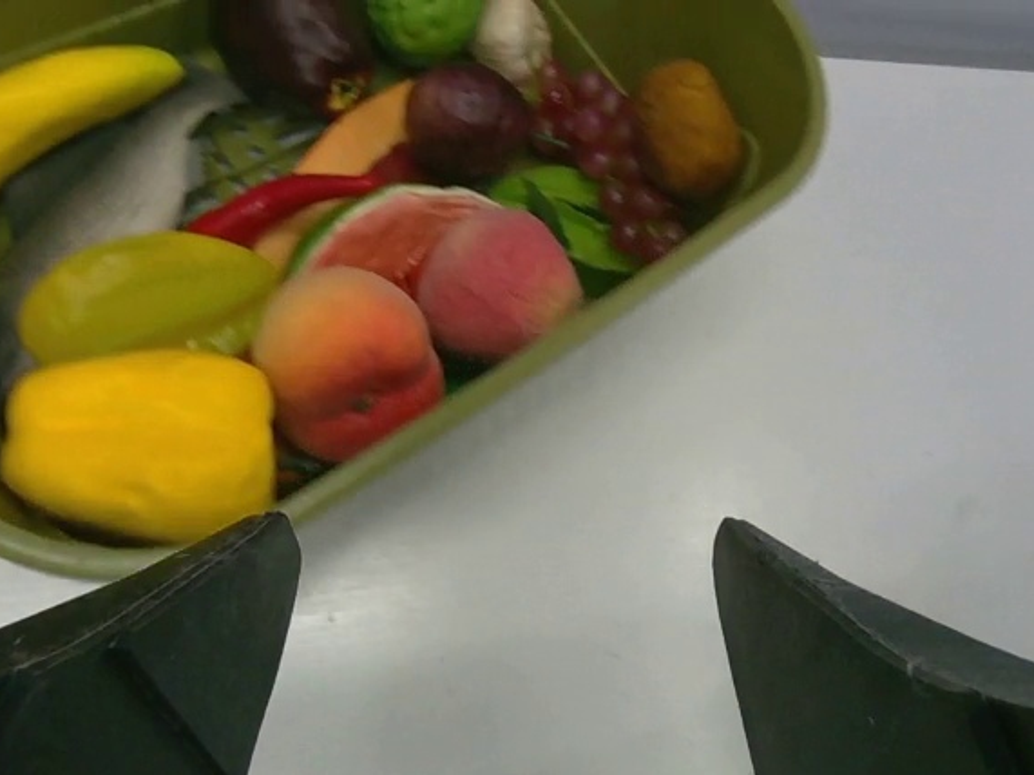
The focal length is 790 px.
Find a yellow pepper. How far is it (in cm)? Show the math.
Position in the image: (138, 444)
Edge pixels: (2, 446), (274, 446)
Apparent size = 274 − 2 = 272 px
Physical size ≈ 8.9 cm
Depth = focal length × physical size / apparent size = 790 × 8.9 / 272 = 25.8 cm
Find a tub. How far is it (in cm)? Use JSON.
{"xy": [564, 344], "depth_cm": 27.6}
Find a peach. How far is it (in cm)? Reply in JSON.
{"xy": [346, 354], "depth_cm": 29.0}
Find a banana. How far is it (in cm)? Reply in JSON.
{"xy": [2, 127], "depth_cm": 34.5}
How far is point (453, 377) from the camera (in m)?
0.36
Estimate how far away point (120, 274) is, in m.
0.29
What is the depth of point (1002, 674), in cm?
7.6
